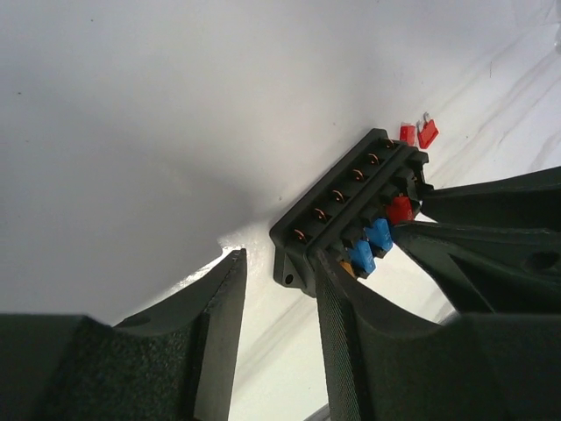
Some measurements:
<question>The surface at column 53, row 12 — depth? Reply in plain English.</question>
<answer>3.8in, roughly.</answer>
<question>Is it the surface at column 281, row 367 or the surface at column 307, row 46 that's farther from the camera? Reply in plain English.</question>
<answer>The farther one is the surface at column 281, row 367.</answer>
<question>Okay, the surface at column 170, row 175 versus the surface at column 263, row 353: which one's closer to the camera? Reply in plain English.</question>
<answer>The surface at column 170, row 175, I think.</answer>
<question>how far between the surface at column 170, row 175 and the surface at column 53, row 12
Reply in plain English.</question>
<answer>The distance is about 2.3in.</answer>
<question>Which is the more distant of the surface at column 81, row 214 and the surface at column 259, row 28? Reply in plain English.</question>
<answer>The surface at column 259, row 28 is the farther one.</answer>
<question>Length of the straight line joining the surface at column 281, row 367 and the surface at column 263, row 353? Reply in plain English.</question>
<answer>They're about 0.8in apart.</answer>
